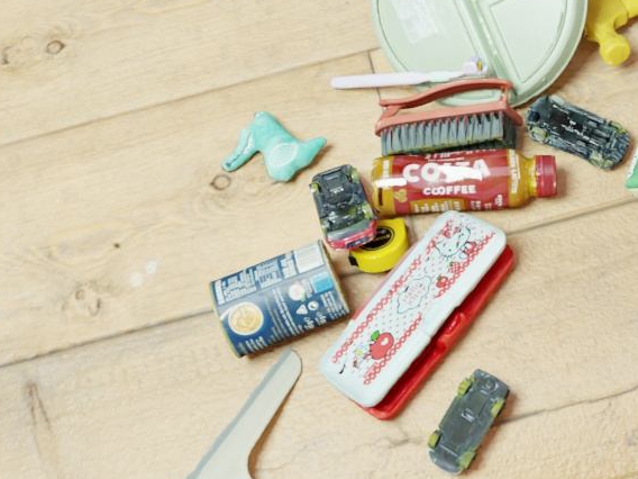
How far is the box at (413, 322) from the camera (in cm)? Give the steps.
Opposite edges: (486, 221), (338, 391)
True size: about 20.2 cm
Size in pixels = sqrt((486 - 338)^2 + (391 - 221)^2) = 225 px
Focal length: about 1030 px
Distance from the camera = focal length * true size / size in pixels = 1030 * 20.2 / 225 = 92.5 cm
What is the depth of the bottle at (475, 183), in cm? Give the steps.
Opposite edges: (372, 187), (556, 174)
True size: about 17.6 cm
Size in pixels = sqrt((556 - 372)^2 + (187 - 174)^2) = 184 px
Distance from the camera = focal length * true size / size in pixels = 1030 * 17.6 / 184 = 98.5 cm
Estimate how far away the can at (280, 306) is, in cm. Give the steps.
Opposite edges: (221, 324), (338, 278)
True size: about 11.5 cm
Size in pixels = sqrt((338 - 221)^2 + (324 - 278)^2) = 126 px
Distance from the camera = focal length * true size / size in pixels = 1030 * 11.5 / 126 = 94.0 cm
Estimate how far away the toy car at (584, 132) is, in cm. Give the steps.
Opposite edges: (527, 112), (626, 153)
True size: about 10.5 cm
Size in pixels = sqrt((626 - 527)^2 + (153 - 112)^2) = 107 px
Distance from the camera = focal length * true size / size in pixels = 1030 * 10.5 / 107 = 101.1 cm
